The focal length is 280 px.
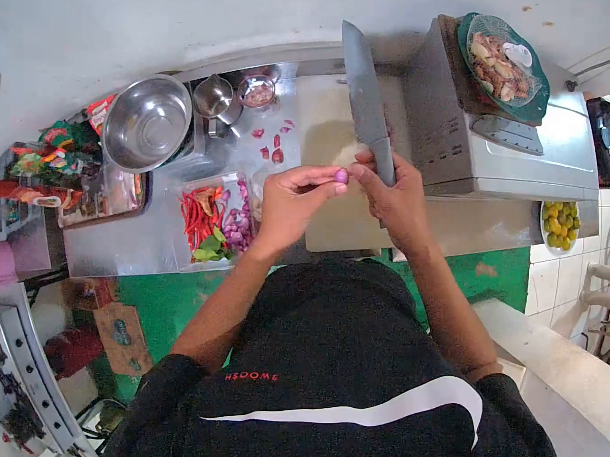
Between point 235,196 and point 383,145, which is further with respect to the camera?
point 235,196

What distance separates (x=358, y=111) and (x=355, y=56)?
0.076 metres

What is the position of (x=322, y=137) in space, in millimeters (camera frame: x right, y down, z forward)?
(45, -230, 669)

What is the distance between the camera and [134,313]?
4.610 ft

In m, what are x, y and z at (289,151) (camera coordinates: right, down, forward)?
(-0.037, -0.188, 0.653)

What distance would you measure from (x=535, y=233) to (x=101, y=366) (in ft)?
9.059

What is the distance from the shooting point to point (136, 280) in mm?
1351

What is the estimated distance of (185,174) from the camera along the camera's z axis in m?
0.641

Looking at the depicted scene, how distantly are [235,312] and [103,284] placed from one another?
4.899 ft

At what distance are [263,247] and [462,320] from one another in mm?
295

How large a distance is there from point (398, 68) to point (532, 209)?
22.21 inches

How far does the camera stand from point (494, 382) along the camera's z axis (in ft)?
0.820

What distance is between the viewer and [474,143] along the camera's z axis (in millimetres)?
370

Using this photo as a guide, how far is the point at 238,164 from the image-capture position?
25.60 inches

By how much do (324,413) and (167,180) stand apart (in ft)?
2.142

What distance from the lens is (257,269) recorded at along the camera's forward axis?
360mm

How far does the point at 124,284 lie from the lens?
1340 mm

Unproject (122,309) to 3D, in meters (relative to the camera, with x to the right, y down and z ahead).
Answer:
(-1.141, 0.493, 1.403)

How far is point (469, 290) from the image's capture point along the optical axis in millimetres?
1375
